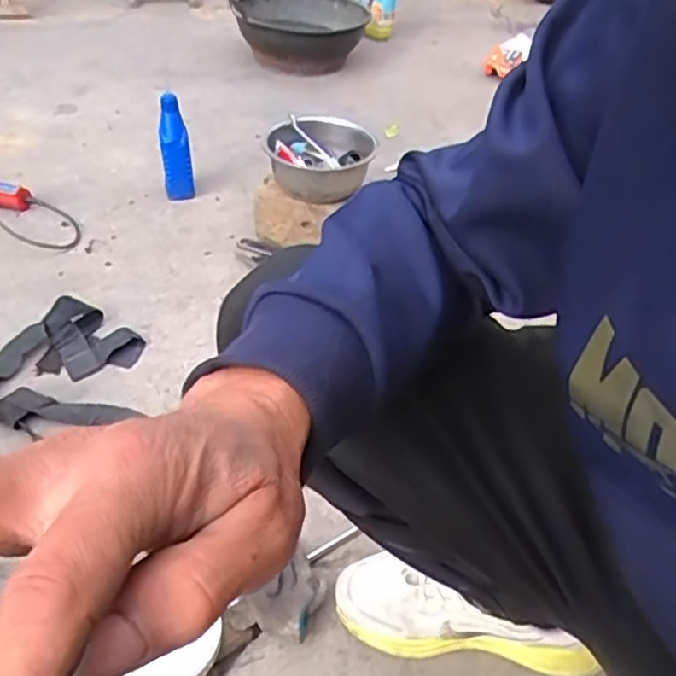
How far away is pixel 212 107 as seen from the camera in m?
1.578

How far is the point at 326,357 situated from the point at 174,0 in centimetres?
232.3

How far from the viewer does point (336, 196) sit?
1.060 meters

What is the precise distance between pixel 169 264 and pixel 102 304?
5.66 inches

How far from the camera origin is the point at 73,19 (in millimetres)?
1996

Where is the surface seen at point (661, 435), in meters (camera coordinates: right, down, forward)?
(0.135, 0.041, 0.277)

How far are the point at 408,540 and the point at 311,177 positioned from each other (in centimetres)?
65.3

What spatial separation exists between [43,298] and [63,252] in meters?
0.118

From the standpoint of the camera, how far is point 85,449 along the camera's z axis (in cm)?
18.1

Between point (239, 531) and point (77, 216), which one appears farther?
point (77, 216)

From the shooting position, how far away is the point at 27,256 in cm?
109.7

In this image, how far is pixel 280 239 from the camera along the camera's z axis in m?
1.136

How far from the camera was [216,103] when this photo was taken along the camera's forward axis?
5.246ft

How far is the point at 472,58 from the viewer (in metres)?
1.955

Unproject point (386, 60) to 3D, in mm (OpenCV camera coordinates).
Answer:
(138, -798, 1915)

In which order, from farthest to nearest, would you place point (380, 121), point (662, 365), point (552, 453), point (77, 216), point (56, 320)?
point (380, 121) → point (77, 216) → point (56, 320) → point (552, 453) → point (662, 365)

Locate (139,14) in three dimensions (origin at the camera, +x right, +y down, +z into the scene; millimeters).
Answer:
(-617, -1005, 2075)

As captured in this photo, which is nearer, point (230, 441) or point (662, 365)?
point (230, 441)

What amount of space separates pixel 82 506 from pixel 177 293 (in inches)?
35.59

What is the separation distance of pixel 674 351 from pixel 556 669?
1.638 feet

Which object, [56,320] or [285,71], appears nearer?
[56,320]

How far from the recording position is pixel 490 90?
1.780 metres

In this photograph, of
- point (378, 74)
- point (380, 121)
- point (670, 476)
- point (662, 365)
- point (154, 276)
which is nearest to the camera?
point (662, 365)
